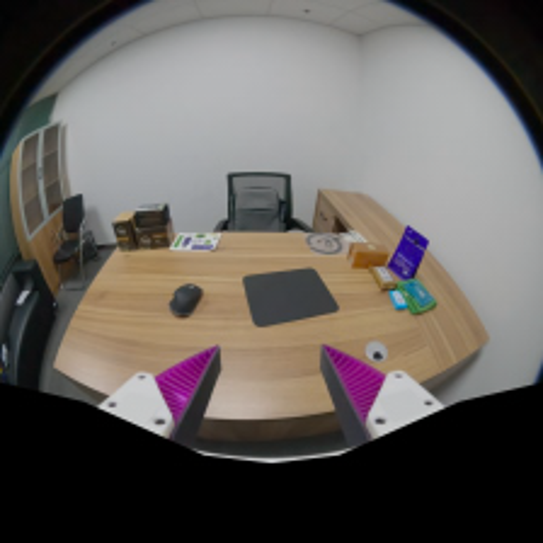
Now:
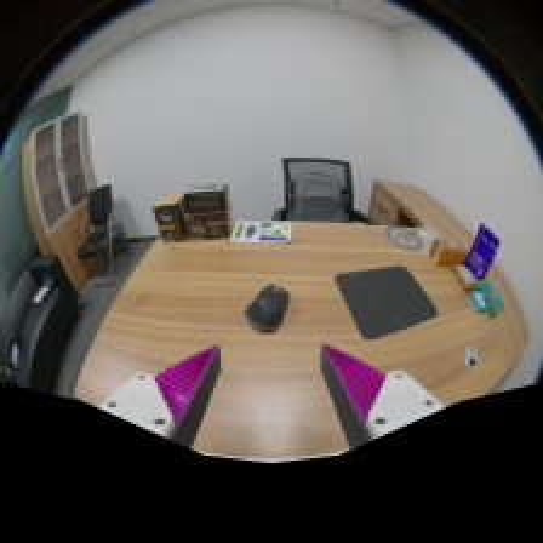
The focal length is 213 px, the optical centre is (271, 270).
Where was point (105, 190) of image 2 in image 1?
[77, 199]
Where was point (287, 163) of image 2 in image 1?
[231, 178]
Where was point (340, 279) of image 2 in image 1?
[247, 280]
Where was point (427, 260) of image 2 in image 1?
[344, 262]
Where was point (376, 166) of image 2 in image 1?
[325, 175]
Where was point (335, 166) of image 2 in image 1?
[276, 178]
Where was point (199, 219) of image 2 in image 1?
[146, 232]
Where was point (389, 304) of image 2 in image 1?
[286, 299]
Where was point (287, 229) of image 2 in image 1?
[216, 239]
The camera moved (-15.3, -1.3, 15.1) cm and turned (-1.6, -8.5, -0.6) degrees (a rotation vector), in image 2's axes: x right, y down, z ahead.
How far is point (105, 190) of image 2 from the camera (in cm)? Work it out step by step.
Match in image 1: (77, 199)
Lens distortion: too large to triangulate
Estimated depth ≈ 137.7 cm
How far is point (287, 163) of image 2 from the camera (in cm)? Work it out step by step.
Match in image 1: (231, 178)
Lens distortion: too large to triangulate
Estimated depth ≈ 112.1 cm
